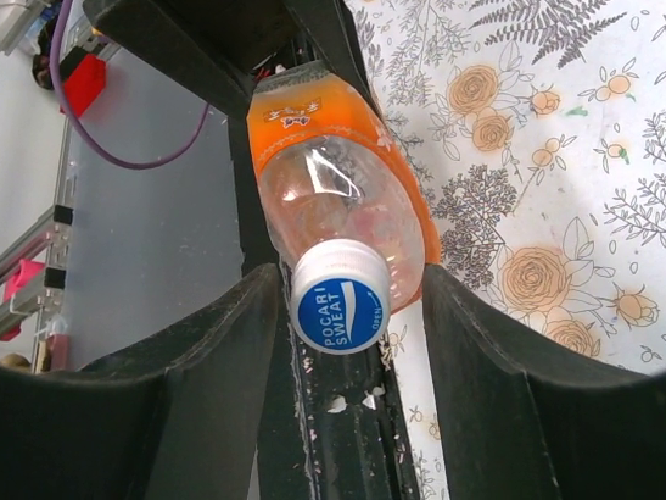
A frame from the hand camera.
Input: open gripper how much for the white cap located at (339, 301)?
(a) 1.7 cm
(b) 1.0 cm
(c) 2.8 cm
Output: c
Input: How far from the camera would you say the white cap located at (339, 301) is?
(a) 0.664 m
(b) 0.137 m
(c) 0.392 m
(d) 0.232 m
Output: b
